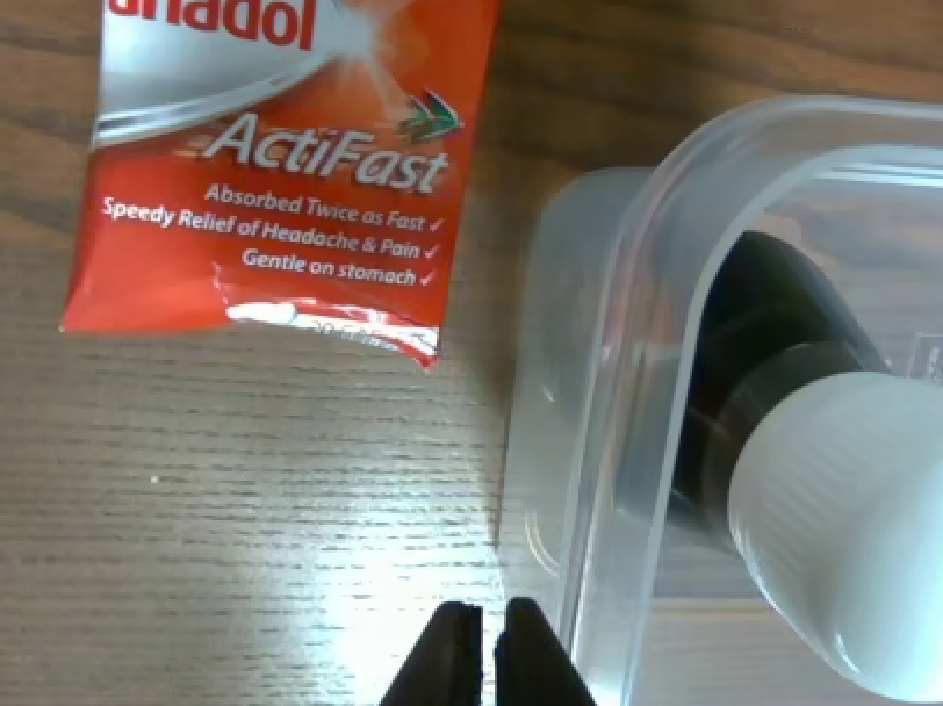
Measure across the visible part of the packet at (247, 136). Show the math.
Actual size ~ 6.1 cm
Endpoints: (98, 117), (467, 164)
Apparent size = sqrt((467 - 98)**2 + (164 - 117)**2) = 372 px
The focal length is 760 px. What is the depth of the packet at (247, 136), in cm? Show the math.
Distance = focal length * actual size / apparent size = 760 * 6.1 / 372 = 12.5 cm
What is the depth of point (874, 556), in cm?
9.3
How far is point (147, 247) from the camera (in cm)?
12.7
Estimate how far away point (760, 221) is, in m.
0.18
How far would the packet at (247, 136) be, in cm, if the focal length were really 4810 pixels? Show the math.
Distance = focal length * actual size / apparent size = 4810 * 6.1 / 372 = 78.9 cm
